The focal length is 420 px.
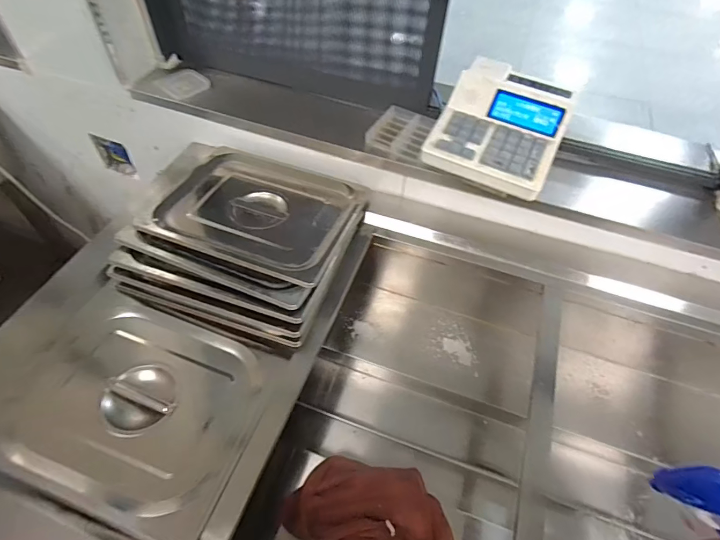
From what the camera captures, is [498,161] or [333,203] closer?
[498,161]

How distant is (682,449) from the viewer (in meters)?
0.795

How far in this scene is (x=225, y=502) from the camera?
50.3cm

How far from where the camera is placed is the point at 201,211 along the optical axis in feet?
2.428

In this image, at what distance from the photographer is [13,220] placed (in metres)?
1.694

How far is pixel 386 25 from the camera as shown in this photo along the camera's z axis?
1071 mm

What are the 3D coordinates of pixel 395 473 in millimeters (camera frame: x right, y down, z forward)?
(54, 312, 649)

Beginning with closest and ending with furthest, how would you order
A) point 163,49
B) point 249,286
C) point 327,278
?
point 249,286 < point 327,278 < point 163,49

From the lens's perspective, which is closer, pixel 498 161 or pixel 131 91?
pixel 498 161

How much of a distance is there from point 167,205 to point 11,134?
791 millimetres

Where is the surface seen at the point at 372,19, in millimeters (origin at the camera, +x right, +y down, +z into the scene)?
(30, -630, 1061)

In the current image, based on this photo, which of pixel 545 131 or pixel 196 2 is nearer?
pixel 545 131

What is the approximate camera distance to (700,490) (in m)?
0.353

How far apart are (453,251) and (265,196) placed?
0.348 meters

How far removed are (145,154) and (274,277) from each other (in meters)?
0.609

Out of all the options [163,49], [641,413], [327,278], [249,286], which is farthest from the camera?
[163,49]

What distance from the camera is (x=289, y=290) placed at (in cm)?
61.9

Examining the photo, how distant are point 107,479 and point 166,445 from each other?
0.071 m

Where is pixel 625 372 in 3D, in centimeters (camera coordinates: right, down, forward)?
(50.8, 19.5, 80.8)

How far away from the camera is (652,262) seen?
2.401ft

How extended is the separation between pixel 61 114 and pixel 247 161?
0.517 m

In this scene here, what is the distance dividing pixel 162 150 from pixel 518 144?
784 millimetres

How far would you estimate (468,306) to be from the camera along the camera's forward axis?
35.97 inches
